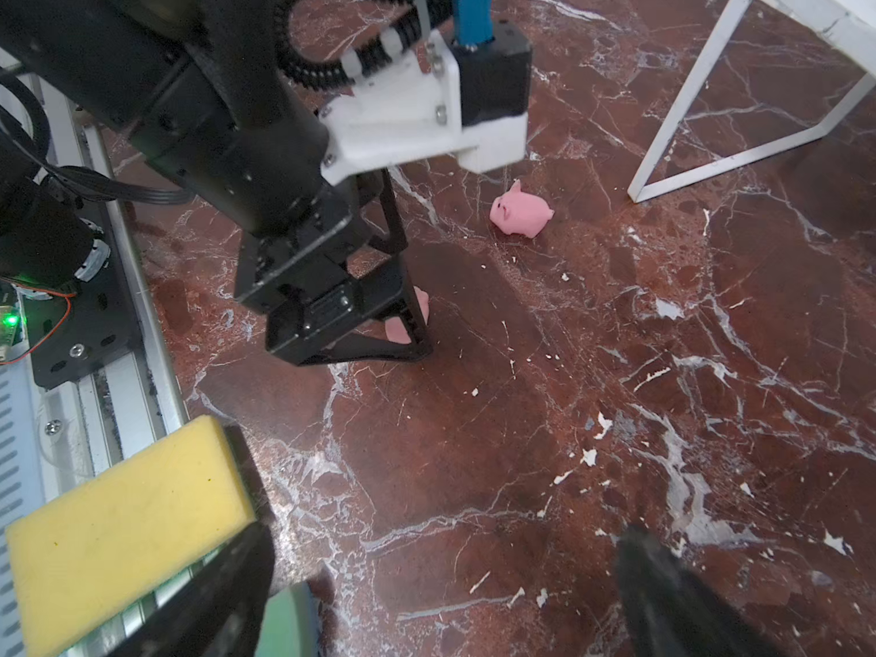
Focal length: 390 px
**If I'm looking through this camera, how far away is the yellow sponge seen at (110, 539)? (Unit: millimetres) Leave out the unit.**
219

**Side offset from my fingertips to the yellow sponge seen at (110, 539)? (Unit: millimetres) Leave out the unit. Positive means left.**
184

